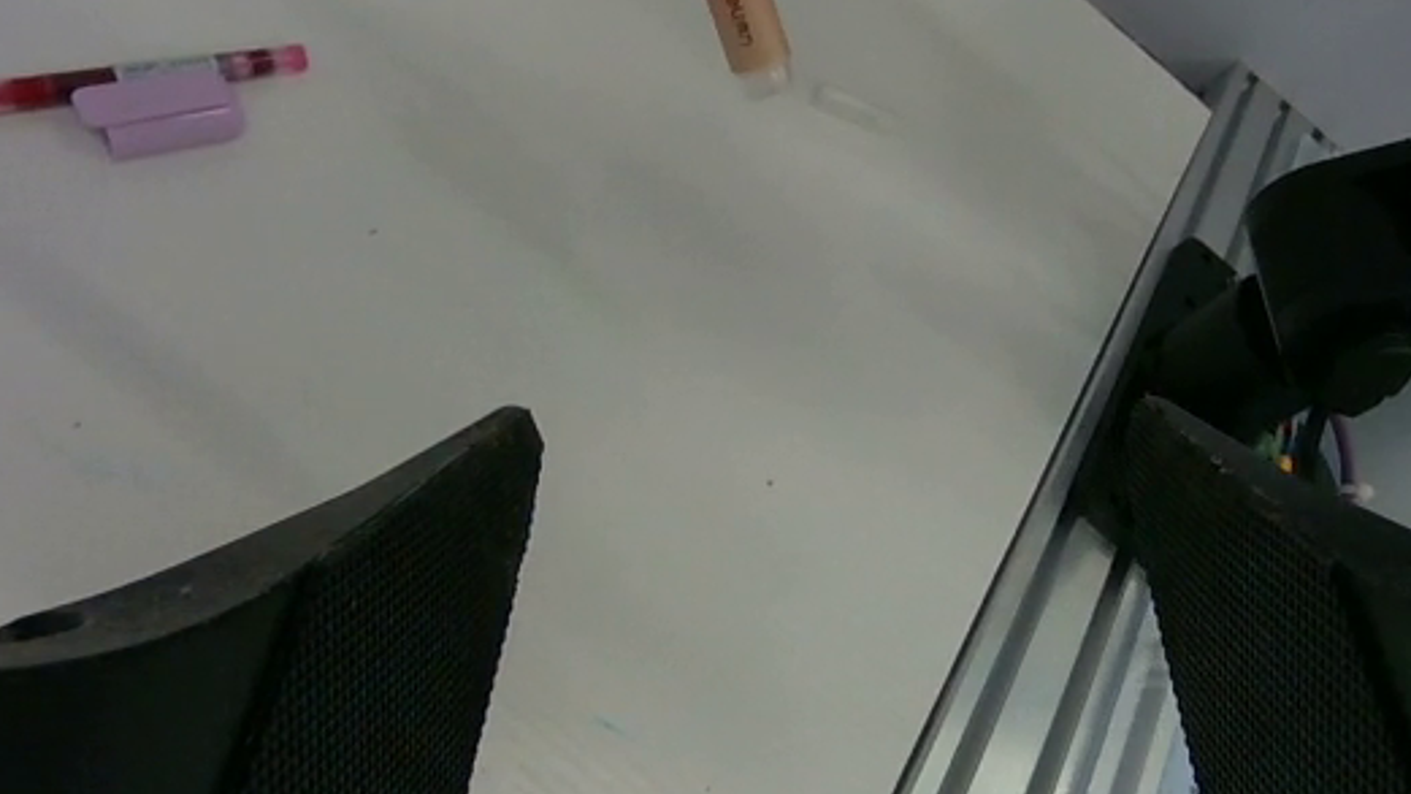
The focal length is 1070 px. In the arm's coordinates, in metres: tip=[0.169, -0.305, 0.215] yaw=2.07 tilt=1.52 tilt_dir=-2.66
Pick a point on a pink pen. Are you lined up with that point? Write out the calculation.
Pink pen: pixel (239, 66)
Spot straight below the gripper: (501, 748)
Gap right in the picture ≈ -0.130 m
Gap up in the picture ≈ 0.200 m
Picture right, in the arm's axes = (cos(yaw), sin(yaw)) = (cos(2.07), sin(2.07)) = (-0.479, 0.878)
Picture up, in the arm's axes = (-sin(yaw), cos(yaw)) = (-0.878, -0.479)
Move = gap right × picture right + gap up × picture up = -0.130 × (-0.479, 0.878) + 0.200 × (-0.878, -0.479) = (-0.113, -0.210) m
Target = tip + move = (0.169, -0.305) + (-0.113, -0.210) = (0.056, -0.515) m
Length of the move = √((-0.113)² + (-0.210)²) = 0.238 m
Lined up (within 0.02 m)? 0.238 ≥ 0.02, so no
